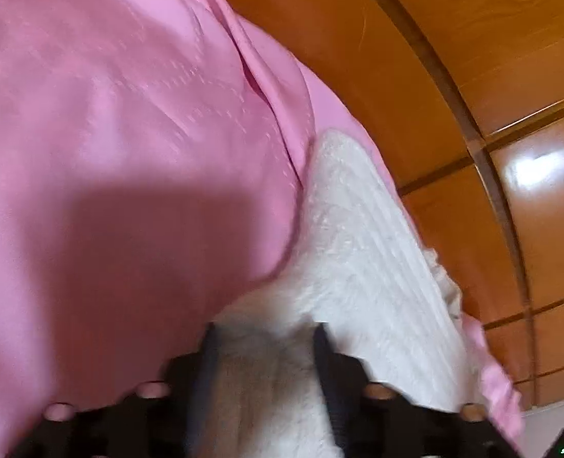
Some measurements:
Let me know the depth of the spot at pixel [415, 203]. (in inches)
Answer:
17.2 in
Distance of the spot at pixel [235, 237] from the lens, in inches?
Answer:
6.2 in
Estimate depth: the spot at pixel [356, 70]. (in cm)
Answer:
33.8 cm
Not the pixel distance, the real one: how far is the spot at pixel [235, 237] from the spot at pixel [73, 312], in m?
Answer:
0.087 m
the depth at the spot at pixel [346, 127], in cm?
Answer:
31.9 cm
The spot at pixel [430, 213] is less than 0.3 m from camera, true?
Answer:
no
